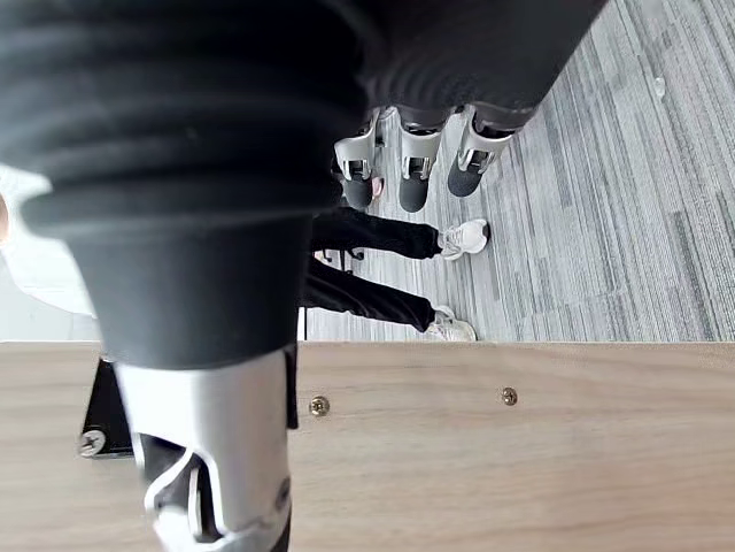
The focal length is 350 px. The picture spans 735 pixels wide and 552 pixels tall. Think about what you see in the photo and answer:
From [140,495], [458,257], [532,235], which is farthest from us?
[458,257]

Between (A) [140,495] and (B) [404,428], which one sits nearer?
(A) [140,495]

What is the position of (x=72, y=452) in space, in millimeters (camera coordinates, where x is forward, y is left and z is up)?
(155, 132, -75)

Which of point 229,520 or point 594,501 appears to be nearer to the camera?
point 229,520

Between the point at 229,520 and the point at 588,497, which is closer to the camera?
the point at 229,520

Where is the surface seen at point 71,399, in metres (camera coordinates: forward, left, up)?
(0.167, 0.142, -0.054)

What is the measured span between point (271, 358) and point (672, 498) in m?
0.30

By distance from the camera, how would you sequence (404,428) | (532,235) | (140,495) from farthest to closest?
(532,235)
(404,428)
(140,495)

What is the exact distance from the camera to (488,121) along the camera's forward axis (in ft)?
0.34

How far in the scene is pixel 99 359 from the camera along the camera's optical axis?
0.589ft

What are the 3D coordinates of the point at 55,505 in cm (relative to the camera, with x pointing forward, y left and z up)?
(14.4, 13.2, -9.3)

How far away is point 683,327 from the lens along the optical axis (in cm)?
63.2

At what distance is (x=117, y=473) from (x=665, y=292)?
0.88 meters

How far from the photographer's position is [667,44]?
0.65 metres

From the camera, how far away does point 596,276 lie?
79.8cm

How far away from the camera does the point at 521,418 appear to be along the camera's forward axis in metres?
0.22

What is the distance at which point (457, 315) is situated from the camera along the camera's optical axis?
1.33m

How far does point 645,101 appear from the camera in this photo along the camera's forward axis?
0.69m

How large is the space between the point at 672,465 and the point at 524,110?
279mm

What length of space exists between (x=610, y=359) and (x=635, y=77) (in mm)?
791

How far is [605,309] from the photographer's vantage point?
30.55 inches

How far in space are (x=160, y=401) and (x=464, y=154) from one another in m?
0.15

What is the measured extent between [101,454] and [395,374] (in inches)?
6.10
